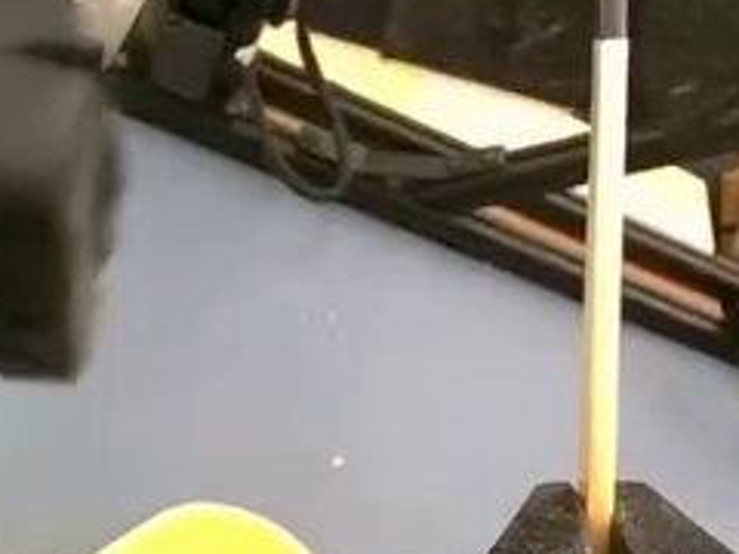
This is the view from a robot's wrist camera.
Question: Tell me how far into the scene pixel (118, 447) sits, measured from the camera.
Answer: The camera is 0.410 m from pixel (118, 447).

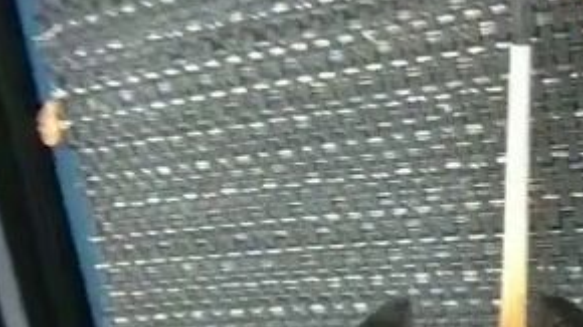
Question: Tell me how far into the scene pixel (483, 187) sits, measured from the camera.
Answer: The camera is 0.122 m from pixel (483, 187).

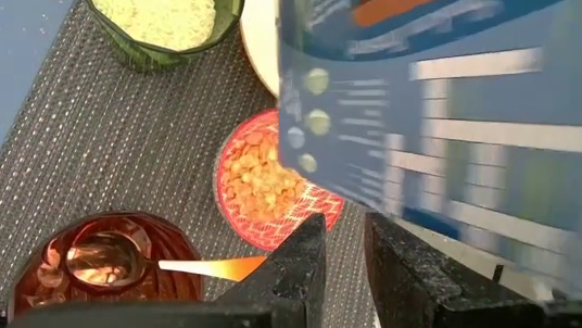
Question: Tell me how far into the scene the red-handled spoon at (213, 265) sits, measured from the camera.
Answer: The camera is 0.189 m from the red-handled spoon at (213, 265).

